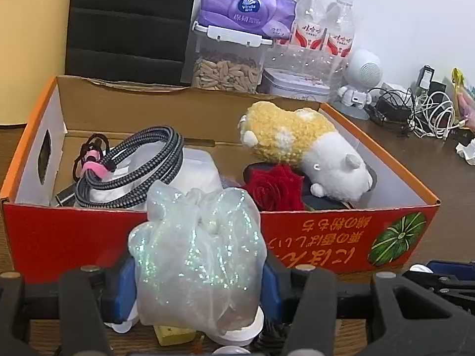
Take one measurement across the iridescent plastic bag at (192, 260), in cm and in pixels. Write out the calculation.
Actual span ≈ 4.6 cm
Edge pixels: (132, 256), (263, 266)
Span in the image = √((263 − 132)² + (266 − 256)²) = 131 px
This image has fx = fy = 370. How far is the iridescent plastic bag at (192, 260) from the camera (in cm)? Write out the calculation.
Distance from the camera = focal length × actual span ÷ span in the image = 370 × 4.6 ÷ 131 = 13.0 cm
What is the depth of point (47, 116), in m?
0.31
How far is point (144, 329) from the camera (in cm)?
20.6
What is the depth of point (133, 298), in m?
0.12
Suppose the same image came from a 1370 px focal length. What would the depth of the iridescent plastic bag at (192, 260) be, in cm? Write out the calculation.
Distance from the camera = focal length × actual span ÷ span in the image = 1370 × 4.6 ÷ 131 = 48.1 cm
